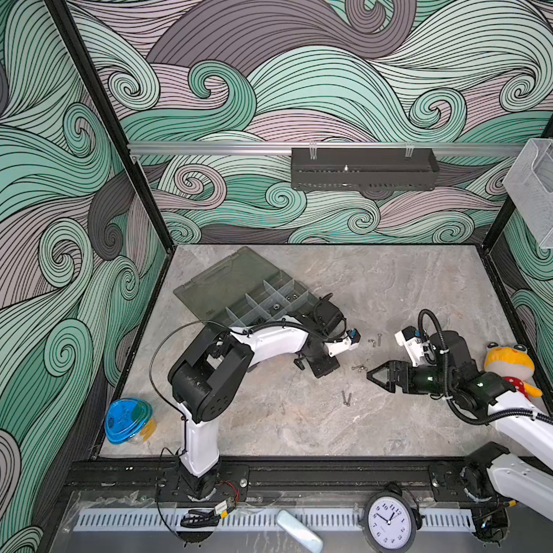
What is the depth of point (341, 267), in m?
1.177
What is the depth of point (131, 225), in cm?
103.0
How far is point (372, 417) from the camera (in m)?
0.849
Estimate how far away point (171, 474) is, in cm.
75.4
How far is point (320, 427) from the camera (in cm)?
83.3
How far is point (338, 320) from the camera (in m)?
0.791
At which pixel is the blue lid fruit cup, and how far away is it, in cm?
(128, 420), 74.2 cm
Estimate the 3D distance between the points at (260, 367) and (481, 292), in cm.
75.0
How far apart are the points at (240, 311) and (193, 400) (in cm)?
55.9
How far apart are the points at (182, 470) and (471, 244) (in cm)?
114.8
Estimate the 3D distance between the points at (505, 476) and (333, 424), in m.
0.379
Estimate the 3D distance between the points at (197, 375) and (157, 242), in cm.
85.0
